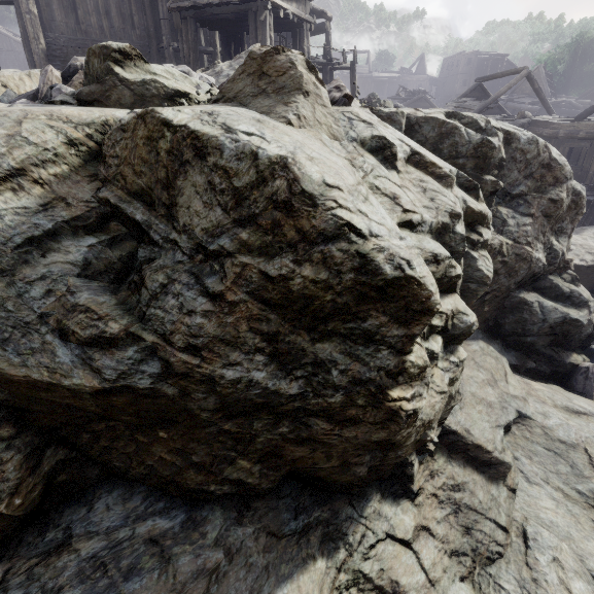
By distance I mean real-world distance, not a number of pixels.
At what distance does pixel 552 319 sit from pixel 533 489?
427cm

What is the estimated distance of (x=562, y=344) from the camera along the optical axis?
8.46 m

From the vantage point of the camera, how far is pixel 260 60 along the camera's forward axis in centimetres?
364

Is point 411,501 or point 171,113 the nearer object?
point 171,113

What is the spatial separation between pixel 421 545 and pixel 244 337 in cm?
385

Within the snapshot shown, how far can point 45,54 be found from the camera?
1501cm

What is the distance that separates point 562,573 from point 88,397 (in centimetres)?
593

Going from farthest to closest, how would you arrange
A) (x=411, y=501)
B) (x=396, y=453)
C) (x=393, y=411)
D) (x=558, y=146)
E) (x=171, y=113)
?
1. (x=558, y=146)
2. (x=411, y=501)
3. (x=396, y=453)
4. (x=393, y=411)
5. (x=171, y=113)

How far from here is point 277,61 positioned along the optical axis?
359 centimetres

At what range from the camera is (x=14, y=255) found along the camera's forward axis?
2.49 meters

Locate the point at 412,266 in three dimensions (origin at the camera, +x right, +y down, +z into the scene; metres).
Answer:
(0.87, -0.23, 2.50)

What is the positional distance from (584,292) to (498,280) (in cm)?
296

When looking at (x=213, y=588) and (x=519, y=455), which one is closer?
(x=213, y=588)

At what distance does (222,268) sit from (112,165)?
1.39 m

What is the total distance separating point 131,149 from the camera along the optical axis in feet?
8.89

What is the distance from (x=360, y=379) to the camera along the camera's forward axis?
275 cm

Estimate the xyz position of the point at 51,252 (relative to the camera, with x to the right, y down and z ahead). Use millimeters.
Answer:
(-1919, -342, 2580)

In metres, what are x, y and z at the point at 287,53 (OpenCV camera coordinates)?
(-0.10, -2.62, 3.63)

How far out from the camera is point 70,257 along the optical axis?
2.56 m

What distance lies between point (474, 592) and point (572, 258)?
26.3 ft

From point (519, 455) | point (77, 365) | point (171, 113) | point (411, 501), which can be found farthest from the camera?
point (519, 455)

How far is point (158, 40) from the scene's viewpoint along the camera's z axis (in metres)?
17.3

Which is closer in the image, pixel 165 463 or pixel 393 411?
pixel 393 411
